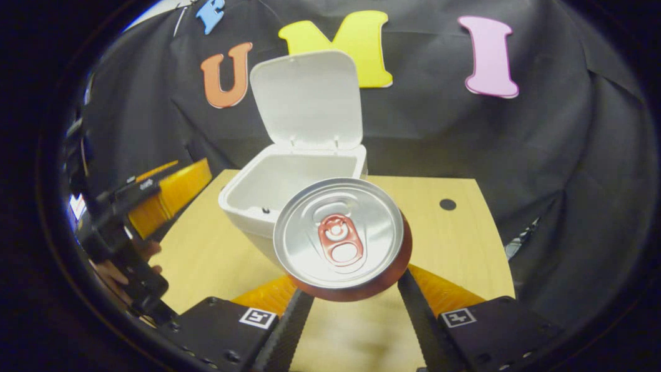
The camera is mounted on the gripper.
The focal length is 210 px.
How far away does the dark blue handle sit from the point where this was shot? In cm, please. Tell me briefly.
I can't find the dark blue handle in this picture.
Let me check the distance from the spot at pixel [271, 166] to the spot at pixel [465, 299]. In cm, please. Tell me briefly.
roughly 38.5 centimeters
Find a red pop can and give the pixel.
[340, 236]
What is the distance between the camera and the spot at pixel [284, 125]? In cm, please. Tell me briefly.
34.6 centimeters from the camera.
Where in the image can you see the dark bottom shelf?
I can't answer that: there isn't a dark bottom shelf in the photo.
